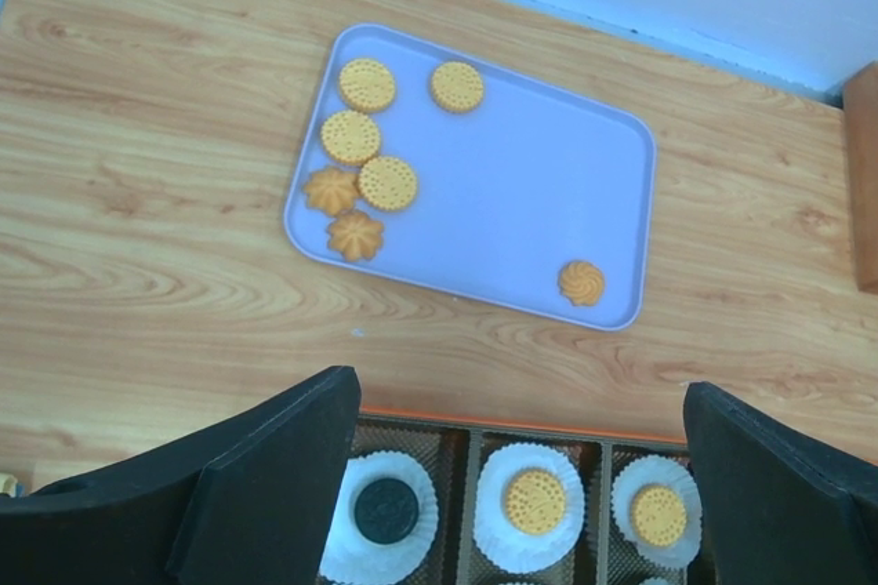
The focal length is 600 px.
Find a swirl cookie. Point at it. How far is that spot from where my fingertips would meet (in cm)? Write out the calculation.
Where the fingertips would meet: at (518, 386), depth ~ 14.9 cm
Swirl cookie: at (581, 279), depth ~ 52.4 cm
Forward = object depth - fingertip depth = 52.4 - 14.9 = 37.5 cm
Right of the fingertips ~ 5.4 cm
Down from the fingertips ~ -4.8 cm
Straight-line distance = sqrt(forward**2 + right**2 + down**2) = sqrt(37.5**2 + 5.4**2 + (-4.8)**2) = 38.2 cm
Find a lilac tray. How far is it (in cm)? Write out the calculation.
Pixel: (533, 167)
Opposite edges: (308, 132), (648, 224)
Span in the image = sqrt((648 - 308)**2 + (224 - 132)**2) = 352 px
True span ~ 31.1 cm
Depth = focal length * true span / span in the image = 600 * 31.1 / 352 = 53.0 cm
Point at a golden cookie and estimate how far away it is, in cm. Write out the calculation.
Pixel: (349, 134)
Opposite edges: (320, 137), (380, 137)
Span in the image = 380 - 320 = 60 px
True span ~ 4.7 cm
Depth = focal length * true span / span in the image = 600 * 4.7 / 60 = 47.0 cm
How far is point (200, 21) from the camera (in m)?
0.478
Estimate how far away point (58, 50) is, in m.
0.438
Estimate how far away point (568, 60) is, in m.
0.586
